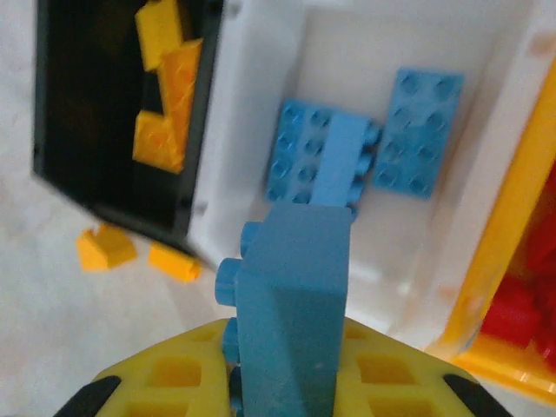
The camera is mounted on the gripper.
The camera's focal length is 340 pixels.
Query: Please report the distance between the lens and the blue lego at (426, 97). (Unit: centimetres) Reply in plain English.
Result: The camera sees the blue lego at (426, 97) at a depth of 16.8 cm.
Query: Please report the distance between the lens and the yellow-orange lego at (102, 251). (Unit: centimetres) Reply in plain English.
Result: The camera sees the yellow-orange lego at (102, 251) at a depth of 26.8 cm.
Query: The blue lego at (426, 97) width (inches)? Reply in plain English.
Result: The blue lego at (426, 97) is approximately 1.2 in in width.
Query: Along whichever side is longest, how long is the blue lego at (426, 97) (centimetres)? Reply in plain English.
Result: Based on the photo, the length of the blue lego at (426, 97) is estimated at 6.1 cm.
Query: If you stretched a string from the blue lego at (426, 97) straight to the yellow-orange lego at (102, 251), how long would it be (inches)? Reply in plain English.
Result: Measured in 3D, the distance from the blue lego at (426, 97) to the yellow-orange lego at (102, 251) is 9.8 in.
